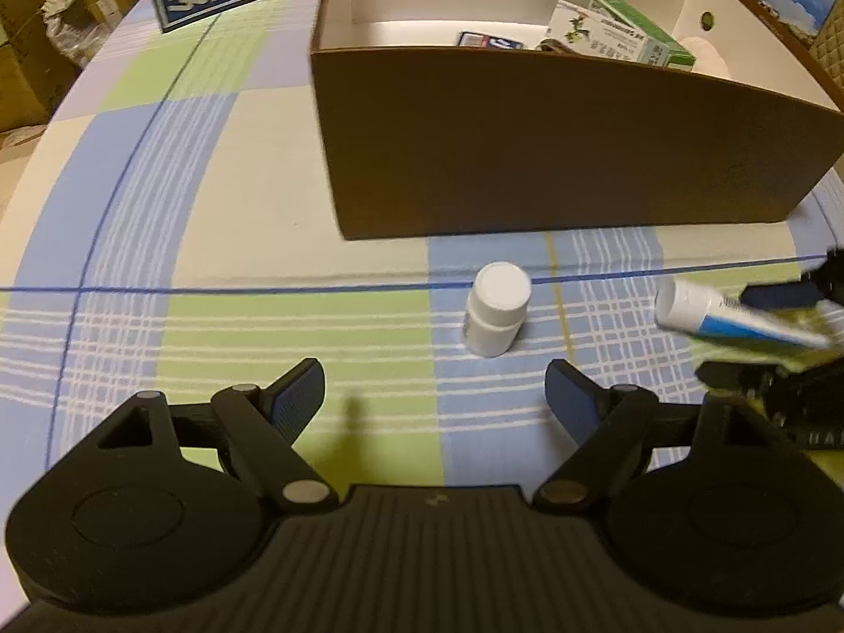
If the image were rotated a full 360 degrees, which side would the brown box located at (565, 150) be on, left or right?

right

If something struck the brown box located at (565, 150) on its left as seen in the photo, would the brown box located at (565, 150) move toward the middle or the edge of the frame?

the edge

